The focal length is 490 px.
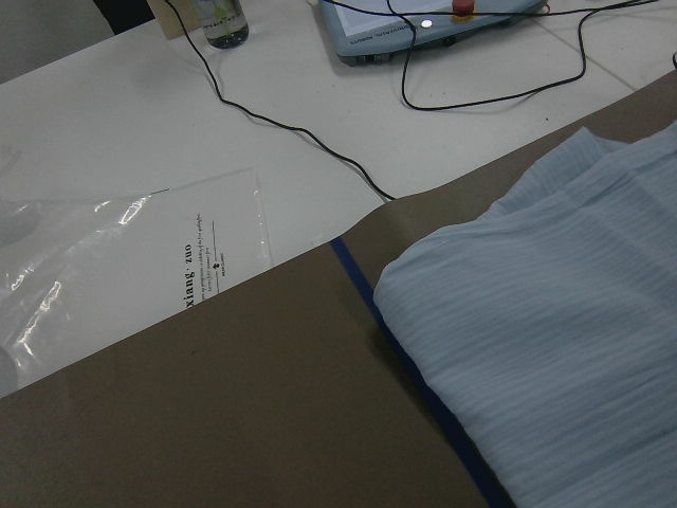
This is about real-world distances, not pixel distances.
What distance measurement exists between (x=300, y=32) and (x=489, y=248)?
565 millimetres

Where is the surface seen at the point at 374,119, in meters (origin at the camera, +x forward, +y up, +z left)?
(0.620, 0.174, -0.045)

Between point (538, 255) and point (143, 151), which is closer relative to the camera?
point (538, 255)

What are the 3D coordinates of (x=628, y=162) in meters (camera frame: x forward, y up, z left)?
(0.371, 0.072, -0.219)

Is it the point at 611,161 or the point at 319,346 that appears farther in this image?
the point at 611,161

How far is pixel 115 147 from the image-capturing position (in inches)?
26.83

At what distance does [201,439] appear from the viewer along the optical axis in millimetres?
324

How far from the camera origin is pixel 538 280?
0.321 m

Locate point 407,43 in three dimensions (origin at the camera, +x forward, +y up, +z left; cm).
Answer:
(65.0, 28.2, -9.1)

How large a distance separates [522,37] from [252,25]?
0.416 metres

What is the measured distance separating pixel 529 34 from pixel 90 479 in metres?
0.696

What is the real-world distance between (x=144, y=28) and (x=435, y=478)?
0.872 meters

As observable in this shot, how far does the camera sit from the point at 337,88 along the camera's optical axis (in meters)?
0.666

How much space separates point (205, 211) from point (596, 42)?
0.535m

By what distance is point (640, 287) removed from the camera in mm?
325

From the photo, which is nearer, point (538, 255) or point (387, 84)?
point (538, 255)

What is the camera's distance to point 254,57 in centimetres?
74.4

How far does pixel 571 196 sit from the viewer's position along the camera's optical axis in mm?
371

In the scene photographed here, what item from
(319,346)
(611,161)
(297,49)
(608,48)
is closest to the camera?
(319,346)

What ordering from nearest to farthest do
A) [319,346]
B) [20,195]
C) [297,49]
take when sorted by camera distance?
[319,346] → [20,195] → [297,49]

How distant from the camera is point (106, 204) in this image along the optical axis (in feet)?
1.997

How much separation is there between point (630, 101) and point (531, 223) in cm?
15.9

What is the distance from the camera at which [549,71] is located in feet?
2.010
